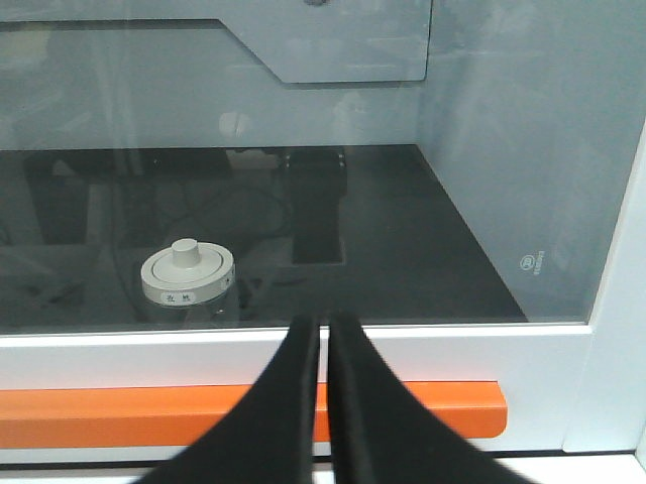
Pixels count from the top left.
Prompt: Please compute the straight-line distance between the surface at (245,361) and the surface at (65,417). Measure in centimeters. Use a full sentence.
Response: The distance from the surface at (245,361) to the surface at (65,417) is 11 cm.

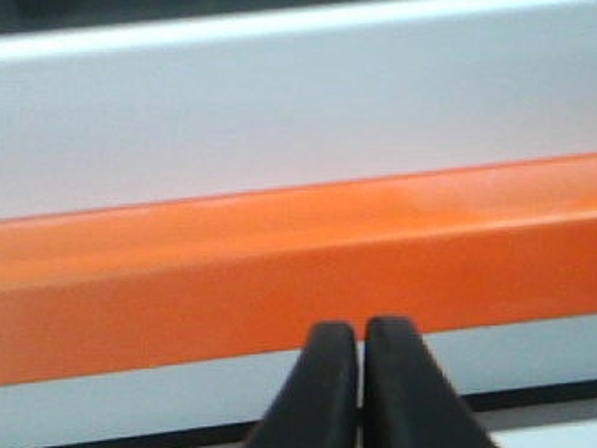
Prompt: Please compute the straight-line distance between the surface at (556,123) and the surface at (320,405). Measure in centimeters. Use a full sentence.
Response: The distance from the surface at (556,123) to the surface at (320,405) is 10 cm.

